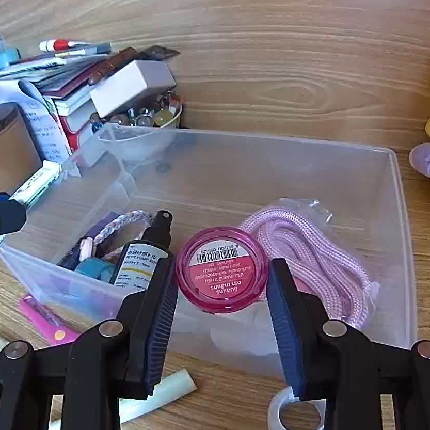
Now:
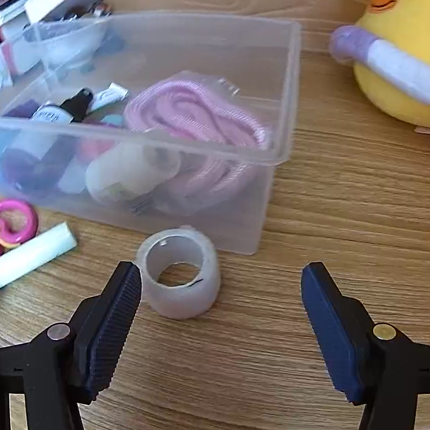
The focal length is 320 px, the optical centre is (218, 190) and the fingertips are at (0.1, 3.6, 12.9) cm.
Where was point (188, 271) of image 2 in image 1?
[310, 420]
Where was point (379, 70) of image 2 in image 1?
out of view
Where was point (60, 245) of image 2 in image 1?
[182, 388]
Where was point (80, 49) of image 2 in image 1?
[156, 147]
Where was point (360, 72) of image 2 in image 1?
out of view
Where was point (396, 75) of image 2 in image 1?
out of view
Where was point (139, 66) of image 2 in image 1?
[221, 172]
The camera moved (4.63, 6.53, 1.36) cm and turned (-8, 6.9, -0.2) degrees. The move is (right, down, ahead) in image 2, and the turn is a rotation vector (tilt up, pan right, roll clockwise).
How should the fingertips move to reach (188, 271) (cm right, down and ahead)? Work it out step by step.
Match in image 1: (310, 420)
Lens distortion: too large to triangulate
Depth by eye ≈ 16.1 cm
Right of the camera ≈ -1.6 cm
Down from the camera ≈ 4.2 cm
Offset = (right, down, depth) - fingertips = (-1.6, 4.2, 16.1) - (0.1, 3.6, 12.9) = (-1.7, 0.6, 3.2) cm
Between the fingers? no
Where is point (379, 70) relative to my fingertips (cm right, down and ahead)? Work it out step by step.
Match in image 1: out of view, so can't triangulate
Depth by eye ≈ 18.1 cm
Right of the camera ≈ 10.6 cm
Down from the camera ≈ -7.9 cm
Offset = (right, down, depth) - fingertips = (10.6, -7.9, 18.1) - (0.1, 3.6, 12.9) = (10.5, -11.5, 5.2) cm
Between the fingers? no
